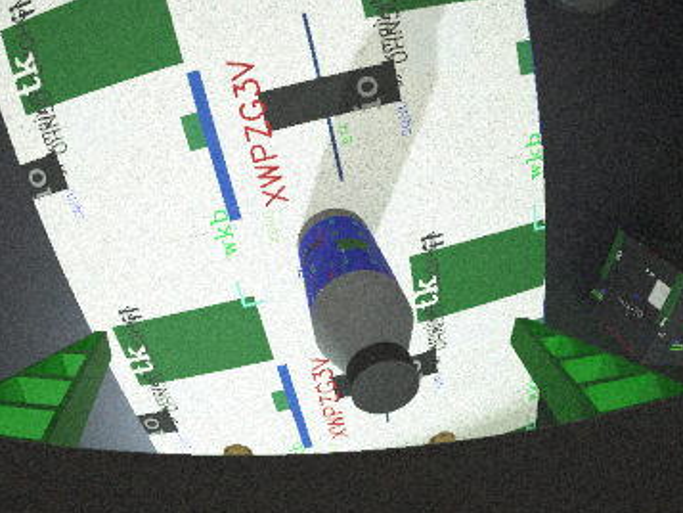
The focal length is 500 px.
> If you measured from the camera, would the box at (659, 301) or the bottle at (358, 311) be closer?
Closer: the bottle
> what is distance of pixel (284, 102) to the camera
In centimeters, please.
Somewhere near 28.9 cm.
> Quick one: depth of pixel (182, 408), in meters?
0.379 m, roughly.
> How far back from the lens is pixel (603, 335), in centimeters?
About 42.5 cm from the camera.
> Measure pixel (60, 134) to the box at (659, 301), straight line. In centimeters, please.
About 43.2 cm apart.
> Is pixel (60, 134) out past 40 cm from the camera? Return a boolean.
False
